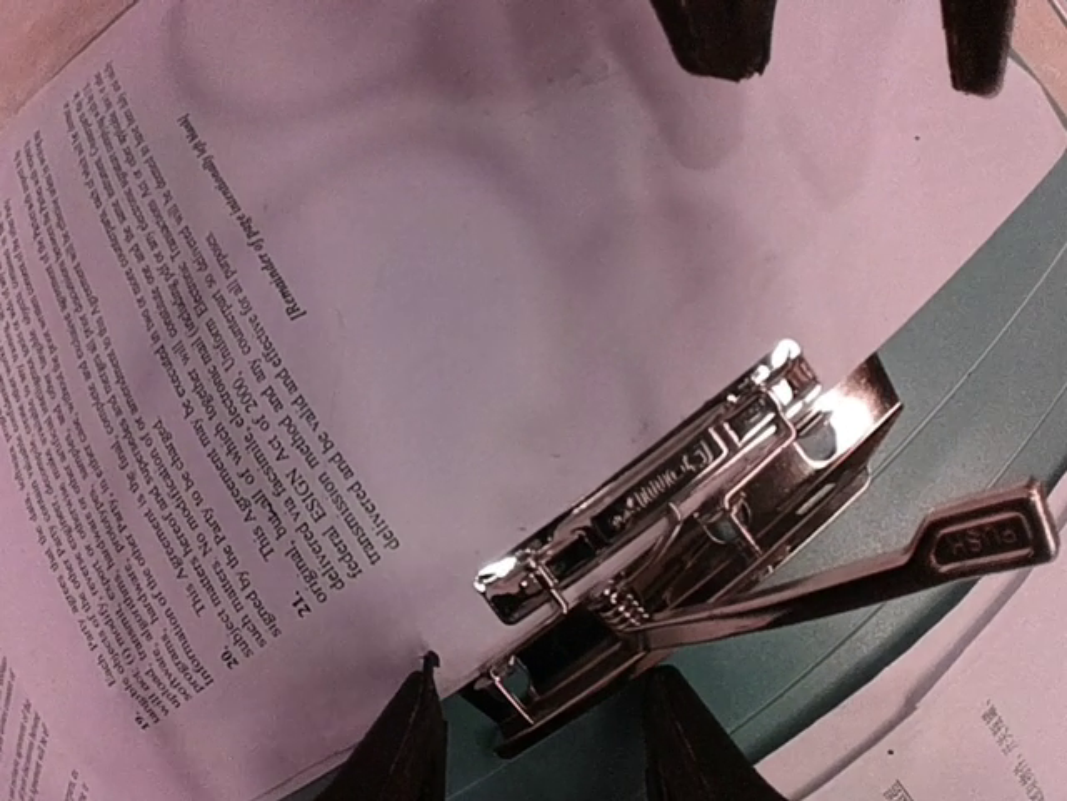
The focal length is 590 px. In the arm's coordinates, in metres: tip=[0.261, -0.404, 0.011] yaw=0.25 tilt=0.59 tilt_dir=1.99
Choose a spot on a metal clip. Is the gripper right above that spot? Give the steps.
Metal clip: pixel (621, 583)
Going straight down, the gripper lands at: (549, 693)
Error right in the image ≈ 0.013 m
Error up in the image ≈ 0.022 m
Image right, in the arm's axes = (cos(yaw), sin(yaw)) = (cos(0.25), sin(0.25)) = (0.969, 0.247)
Image up, in the arm's axes = (-sin(yaw), cos(yaw)) = (-0.247, 0.969)
Move = error right × image right + error up × image up = 0.013 × (0.969, 0.247) + 0.022 × (-0.247, 0.969) = (0.007, 0.025) m
Goal = tip + move = (0.261, -0.404) + (0.007, 0.025) = (0.268, -0.379) m
Distance to move = √(0.007² + 0.025²) = 0.026 m
Lined up (within 0.02 m)? 0.026 ≥ 0.02, so no
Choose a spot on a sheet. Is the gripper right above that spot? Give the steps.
Sheet: pixel (369, 274)
Going straight down, the gripper lands at: (549, 693)
Error right in the image ≈ -0.033 m
Error up in the image ≈ 0.080 m
Image right, in the arm's axes = (cos(yaw), sin(yaw)) = (cos(0.25), sin(0.25)) = (0.969, 0.247)
Image up, in the arm's axes = (-sin(yaw), cos(yaw)) = (-0.247, 0.969)
Move = error right × image right + error up × image up = -0.033 × (0.969, 0.247) + 0.080 × (-0.247, 0.969) = (-0.052, 0.069) m
Goal = tip + move = (0.261, -0.404) + (-0.052, 0.069) = (0.209, -0.335) m
Distance to move = √((-0.052)² + 0.069²) = 0.086 m
Lined up (within 0.02 m)? 0.086 ≥ 0.02, so no
